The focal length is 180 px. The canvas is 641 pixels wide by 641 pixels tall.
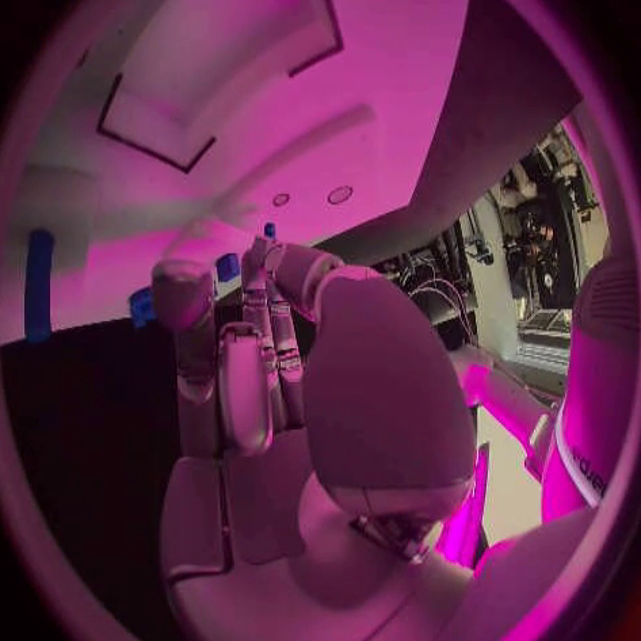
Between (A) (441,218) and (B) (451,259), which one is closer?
(A) (441,218)

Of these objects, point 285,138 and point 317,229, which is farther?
point 317,229

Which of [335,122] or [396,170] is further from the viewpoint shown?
[396,170]

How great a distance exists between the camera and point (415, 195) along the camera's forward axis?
19.7 centimetres

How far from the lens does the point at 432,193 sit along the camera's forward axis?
0.199 metres

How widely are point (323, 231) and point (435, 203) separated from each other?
19.5 cm

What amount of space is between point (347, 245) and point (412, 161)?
18.8cm

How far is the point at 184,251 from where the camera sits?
0.125 meters

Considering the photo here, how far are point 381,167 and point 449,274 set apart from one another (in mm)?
570

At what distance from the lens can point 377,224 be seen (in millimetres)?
255

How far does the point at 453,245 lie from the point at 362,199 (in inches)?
20.65

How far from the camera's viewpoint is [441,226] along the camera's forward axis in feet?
1.248

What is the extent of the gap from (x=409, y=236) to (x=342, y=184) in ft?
1.083

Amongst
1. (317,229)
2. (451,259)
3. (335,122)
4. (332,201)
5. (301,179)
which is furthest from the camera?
(451,259)

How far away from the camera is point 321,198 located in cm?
13.8

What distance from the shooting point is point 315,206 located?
14.5cm

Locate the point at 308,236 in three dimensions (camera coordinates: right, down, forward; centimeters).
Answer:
(-1.4, -8.0, 20.7)

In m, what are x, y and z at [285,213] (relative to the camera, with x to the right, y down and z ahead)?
(-0.029, -0.071, 0.139)

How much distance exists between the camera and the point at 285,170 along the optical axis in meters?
0.095

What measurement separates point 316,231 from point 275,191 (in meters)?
0.094

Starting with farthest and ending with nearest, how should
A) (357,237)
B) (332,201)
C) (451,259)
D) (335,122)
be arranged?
1. (451,259)
2. (357,237)
3. (332,201)
4. (335,122)

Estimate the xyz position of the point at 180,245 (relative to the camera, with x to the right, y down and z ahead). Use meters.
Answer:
(-0.113, -0.049, 0.117)

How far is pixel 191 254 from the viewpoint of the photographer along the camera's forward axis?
5.21 inches
